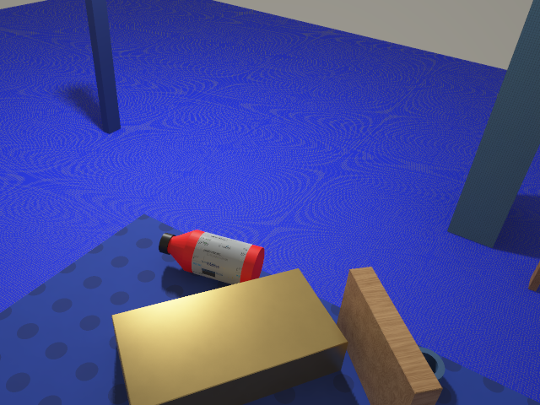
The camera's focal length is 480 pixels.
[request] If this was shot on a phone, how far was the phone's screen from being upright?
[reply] 35°
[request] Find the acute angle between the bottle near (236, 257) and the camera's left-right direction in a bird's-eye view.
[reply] 18°
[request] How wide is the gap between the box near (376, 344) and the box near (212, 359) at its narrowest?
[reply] 1.8 centimeters
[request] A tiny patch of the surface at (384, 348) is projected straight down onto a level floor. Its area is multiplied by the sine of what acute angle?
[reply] 0°
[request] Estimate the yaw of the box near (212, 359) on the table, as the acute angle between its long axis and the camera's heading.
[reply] 63°
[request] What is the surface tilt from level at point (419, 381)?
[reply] 0°
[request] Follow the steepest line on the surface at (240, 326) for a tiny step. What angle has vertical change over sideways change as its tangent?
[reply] 0°
